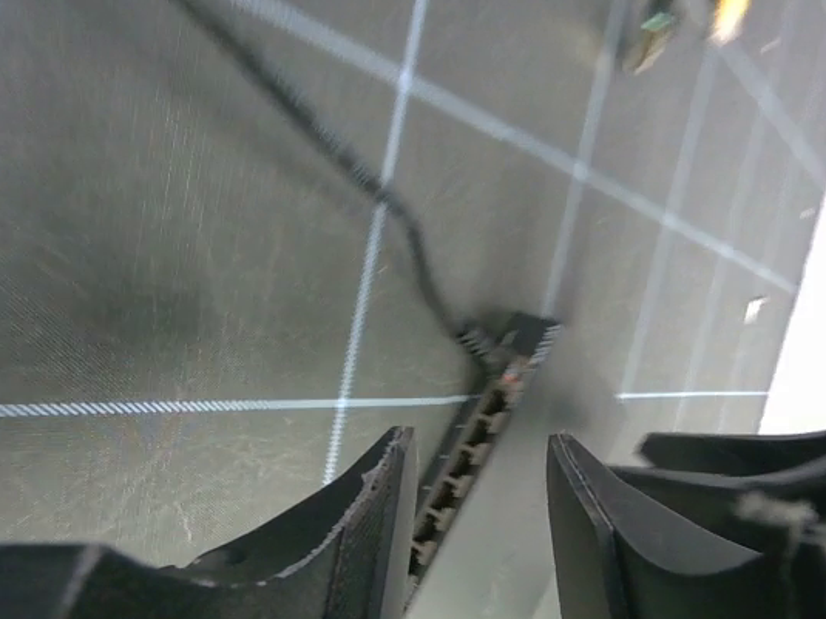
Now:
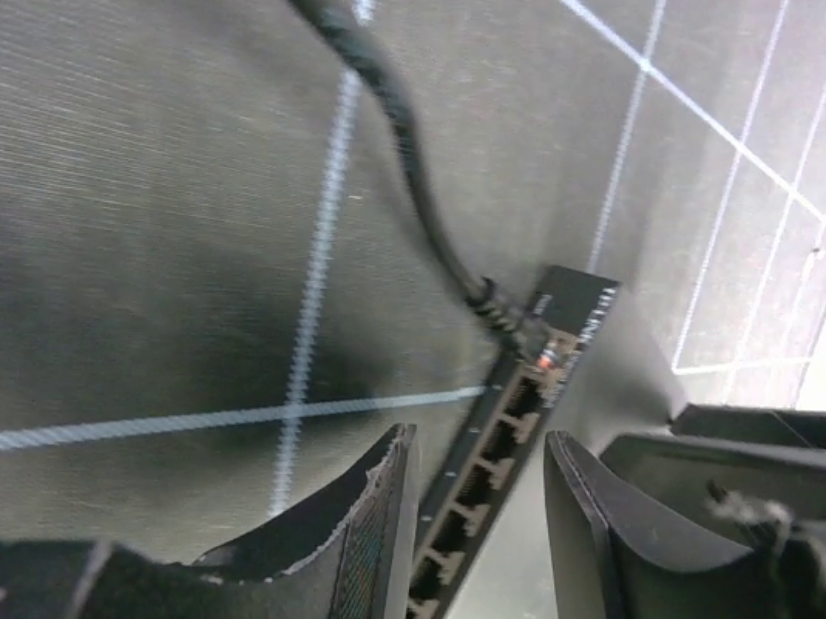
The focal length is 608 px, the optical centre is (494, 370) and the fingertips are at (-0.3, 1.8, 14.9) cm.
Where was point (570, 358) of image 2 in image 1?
[527, 374]
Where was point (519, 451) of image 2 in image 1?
[491, 438]
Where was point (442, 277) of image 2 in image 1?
[437, 318]
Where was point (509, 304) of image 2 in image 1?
[482, 336]
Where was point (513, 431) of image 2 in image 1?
[486, 425]
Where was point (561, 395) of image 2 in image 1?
[521, 400]
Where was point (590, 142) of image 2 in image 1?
[540, 226]
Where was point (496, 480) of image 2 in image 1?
[474, 458]
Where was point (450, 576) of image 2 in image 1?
[443, 525]
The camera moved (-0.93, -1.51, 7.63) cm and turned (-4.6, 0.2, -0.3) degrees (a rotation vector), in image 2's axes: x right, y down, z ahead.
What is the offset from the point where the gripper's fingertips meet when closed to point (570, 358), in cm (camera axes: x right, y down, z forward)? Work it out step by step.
Match in image 1: (527, 374)
Lens distortion: small
With the camera's turn undone = (527, 374) rotated by (4.6, -0.2, 0.3) degrees = (525, 325)
Parallax in x = 525 - 570 = -45 px
Pixels from centre = 525 - 494 = 31 px
Depth = (focal length * move right - pixels from centre * move ahead) / parallax = (608 * (-0.93) - 31 * 7.63) / (-45) = (-565.44 - 236.53) / (-45) = -801.97 / (-45) = 17.8 cm
Right of the camera = (x - centre x) * depth / focal length = (570 - 494) * 17.8 / 608 = 2.2 cm
Down from the camera = (y - centre y) * depth / focal length = (358 - 370) * 17.8 / 608 = -0.4 cm
From the fingertips = (right, down, depth) - fingertips = (2.2, -0.4, 17.8) - (-0.3, 1.8, 14.9) = (2.5, -2.2, 2.9) cm
Between the fingers? no
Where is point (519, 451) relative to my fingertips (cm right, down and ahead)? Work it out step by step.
Match in image 1: (491, 438)
Lens distortion: small
With the camera's turn undone = (491, 438) rotated by (4.6, -0.2, 0.3) degrees = (489, 389)
Parallax in y = 389 - 451 = -62 px
Pixels from centre = 389 - 370 = 19 px
Depth = (focal length * move down - pixels from centre * move ahead) / parallax = (608 * (-1.51) - 19 * 7.63) / (-62) = (-918.08 - 144.97) / (-62) = -1063.05 / (-62) = 17.1 cm
Right of the camera = (x - centre x) * depth / focal length = (519 - 494) * 17.1 / 608 = 0.7 cm
Down from the camera = (y - centre y) * depth / focal length = (451 - 370) * 17.1 / 608 = 2.3 cm
From the fingertips = (right, down, depth) - fingertips = (0.7, 2.3, 17.1) - (-0.3, 1.8, 14.9) = (1.0, 0.5, 2.2) cm
Between the fingers? no
